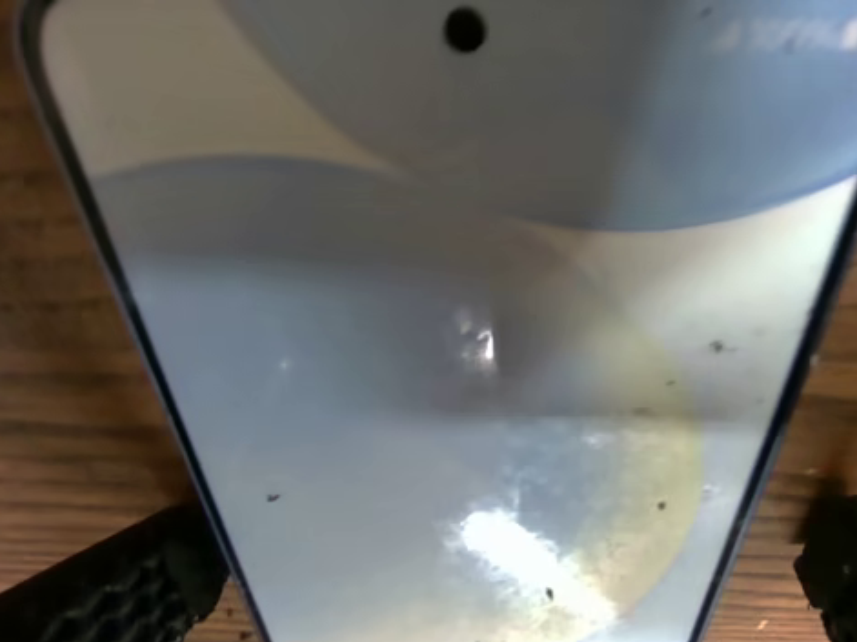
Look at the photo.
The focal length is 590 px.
**Question:** Needed: the hand-frame displacement taking the fingertips to the phone. Roughly is fine.
**Answer:** 0 cm left; 5 cm up; 1 cm back

